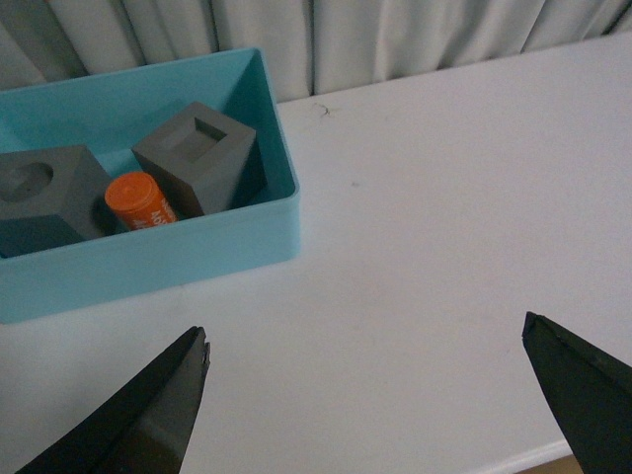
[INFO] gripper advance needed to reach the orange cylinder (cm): 26
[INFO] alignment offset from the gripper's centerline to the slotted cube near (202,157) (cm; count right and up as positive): (-12, -5)
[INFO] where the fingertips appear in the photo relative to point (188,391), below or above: above
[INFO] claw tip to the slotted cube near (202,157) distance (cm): 33
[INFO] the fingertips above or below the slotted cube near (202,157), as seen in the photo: below
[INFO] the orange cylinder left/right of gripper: left
